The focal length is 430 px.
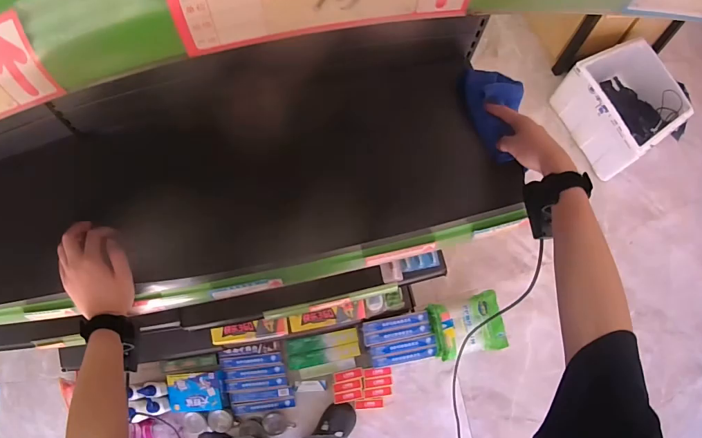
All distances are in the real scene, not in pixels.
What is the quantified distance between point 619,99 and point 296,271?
192.4 cm

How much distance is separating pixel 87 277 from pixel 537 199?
522 mm

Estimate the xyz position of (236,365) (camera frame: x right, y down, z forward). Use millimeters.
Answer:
(-352, 466, 1251)

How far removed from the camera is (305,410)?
1226 mm

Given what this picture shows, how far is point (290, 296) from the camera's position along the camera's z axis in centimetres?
86.2

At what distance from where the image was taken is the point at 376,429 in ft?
4.060

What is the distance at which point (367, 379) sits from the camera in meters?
1.269

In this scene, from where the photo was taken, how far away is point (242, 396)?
122.4cm

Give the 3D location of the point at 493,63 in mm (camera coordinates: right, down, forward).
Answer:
(626, -658, 1679)

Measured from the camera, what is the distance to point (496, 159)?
0.542m

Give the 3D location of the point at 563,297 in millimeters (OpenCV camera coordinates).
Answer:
(210, 78, 376)

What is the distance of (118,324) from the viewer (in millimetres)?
412

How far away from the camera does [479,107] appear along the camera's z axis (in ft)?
1.783

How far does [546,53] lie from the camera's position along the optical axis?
1.728 metres

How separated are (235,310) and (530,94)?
1595 mm
